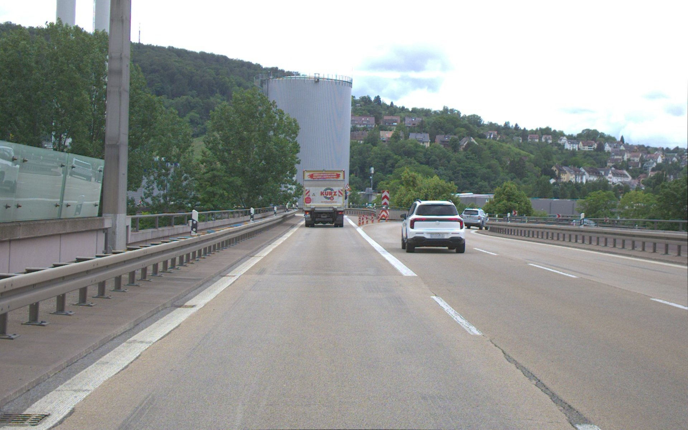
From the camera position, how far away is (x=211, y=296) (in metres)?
19.7

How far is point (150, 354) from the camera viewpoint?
39.4ft

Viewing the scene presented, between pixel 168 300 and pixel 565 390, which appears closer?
pixel 565 390

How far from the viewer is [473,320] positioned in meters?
16.0

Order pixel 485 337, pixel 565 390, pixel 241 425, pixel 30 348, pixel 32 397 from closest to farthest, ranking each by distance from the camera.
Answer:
pixel 241 425 → pixel 32 397 → pixel 565 390 → pixel 30 348 → pixel 485 337

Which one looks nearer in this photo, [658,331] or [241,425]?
[241,425]

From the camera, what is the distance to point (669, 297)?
67.0 ft

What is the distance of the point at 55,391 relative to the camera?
9573 millimetres

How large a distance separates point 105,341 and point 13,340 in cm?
98

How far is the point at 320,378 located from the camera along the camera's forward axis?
10.5 metres

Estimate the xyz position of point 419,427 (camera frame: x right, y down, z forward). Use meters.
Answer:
(0.52, 1.45, 8.26)

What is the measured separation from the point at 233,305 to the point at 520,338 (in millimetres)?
5598

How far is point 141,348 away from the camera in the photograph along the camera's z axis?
12.5m

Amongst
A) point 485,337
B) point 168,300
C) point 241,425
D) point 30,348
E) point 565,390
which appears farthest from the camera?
point 168,300

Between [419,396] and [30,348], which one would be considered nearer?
[419,396]

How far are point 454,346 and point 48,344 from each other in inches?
165

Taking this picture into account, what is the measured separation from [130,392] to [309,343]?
3.84 m

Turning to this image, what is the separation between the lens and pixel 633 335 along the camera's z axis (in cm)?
1433

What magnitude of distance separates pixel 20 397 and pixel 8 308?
1700 millimetres

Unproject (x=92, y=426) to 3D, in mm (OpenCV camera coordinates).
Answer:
(-1659, 1427, 8177)

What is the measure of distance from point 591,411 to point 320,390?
218cm

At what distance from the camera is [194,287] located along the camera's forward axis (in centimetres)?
2039

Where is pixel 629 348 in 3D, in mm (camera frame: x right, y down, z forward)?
(3040, 1447, 12949)
